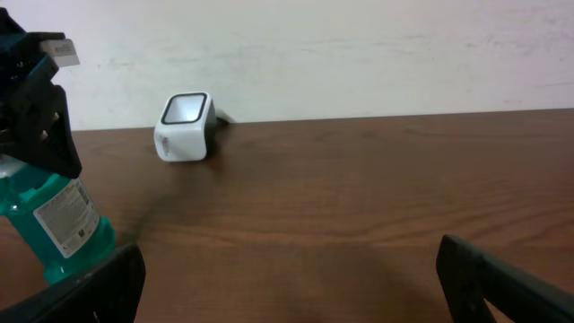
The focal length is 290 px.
Operator: depth of the white label at column 71, row 220
(Unit: centimetres) Leave out the unit.
Robot: 26.2
Operator: Please estimate how far the white label at column 71, row 220 lies from the wall at column 359, row 45. (Unit: centimetres) Leave out the unit.
Robot: 48.9
Operator: Which sits in front relative to the camera, the wall at column 359, row 45 or the surface at column 136, row 264?
Robot: surface at column 136, row 264
Operator: Depth reading at the surface at column 436, row 94 in centimetres? Leave out the unit.
Robot: 54.6
Operator: Quick one: depth of the surface at column 502, row 45 in centimetres? Leave out the unit.
Robot: 49.2
